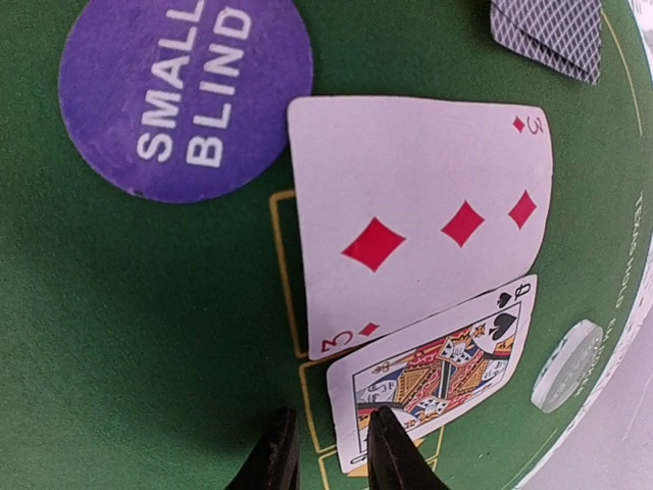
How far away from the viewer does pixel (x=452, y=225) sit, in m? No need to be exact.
0.08 m
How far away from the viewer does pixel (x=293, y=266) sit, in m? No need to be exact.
0.08 m
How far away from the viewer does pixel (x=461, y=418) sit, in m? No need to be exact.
0.13 m
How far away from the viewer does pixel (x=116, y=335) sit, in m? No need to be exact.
0.07 m
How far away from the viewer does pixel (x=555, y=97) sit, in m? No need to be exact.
0.09 m
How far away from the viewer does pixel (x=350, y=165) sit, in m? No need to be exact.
0.07 m
